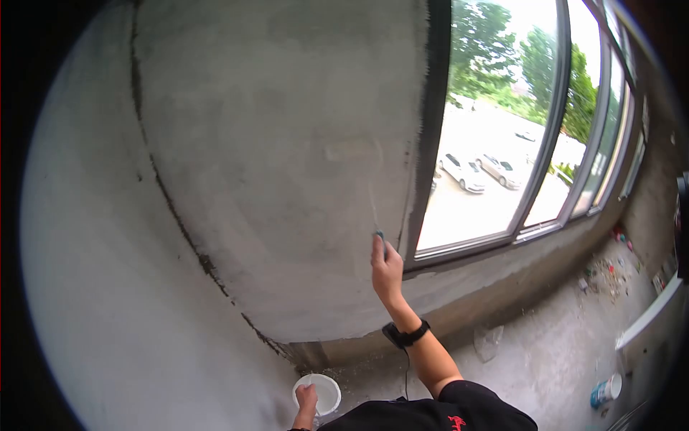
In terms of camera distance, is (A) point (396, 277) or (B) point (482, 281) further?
(B) point (482, 281)

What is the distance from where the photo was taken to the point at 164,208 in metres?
0.340

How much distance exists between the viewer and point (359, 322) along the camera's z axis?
0.900 metres

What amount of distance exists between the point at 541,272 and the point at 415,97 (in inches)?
72.31

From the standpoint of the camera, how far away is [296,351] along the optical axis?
101.6 cm

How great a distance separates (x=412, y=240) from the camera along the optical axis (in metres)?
0.634

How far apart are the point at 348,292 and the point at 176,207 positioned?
581 millimetres

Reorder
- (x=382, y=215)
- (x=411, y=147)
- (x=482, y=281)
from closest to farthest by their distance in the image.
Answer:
1. (x=411, y=147)
2. (x=382, y=215)
3. (x=482, y=281)

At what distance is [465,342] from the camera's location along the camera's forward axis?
58.74 inches

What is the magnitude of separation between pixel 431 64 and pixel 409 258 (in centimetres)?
55.1

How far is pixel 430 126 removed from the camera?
408mm

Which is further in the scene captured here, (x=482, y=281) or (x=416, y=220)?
(x=482, y=281)

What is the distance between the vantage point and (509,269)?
1.038m

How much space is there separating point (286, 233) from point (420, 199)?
1.112 ft

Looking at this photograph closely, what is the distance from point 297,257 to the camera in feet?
1.870

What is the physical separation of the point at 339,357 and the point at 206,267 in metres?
1.047

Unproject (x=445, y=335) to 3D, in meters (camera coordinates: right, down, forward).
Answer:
(0.679, 0.827, 1.456)

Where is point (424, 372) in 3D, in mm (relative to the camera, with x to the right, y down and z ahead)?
(147, 316, 391)

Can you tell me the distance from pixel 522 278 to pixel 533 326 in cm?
88.4

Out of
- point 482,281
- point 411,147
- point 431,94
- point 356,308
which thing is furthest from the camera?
point 482,281

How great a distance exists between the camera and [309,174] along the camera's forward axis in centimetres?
41.5

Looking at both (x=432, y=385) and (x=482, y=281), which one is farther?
(x=482, y=281)

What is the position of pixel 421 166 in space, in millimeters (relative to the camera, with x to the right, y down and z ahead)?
(145, -138, 470)
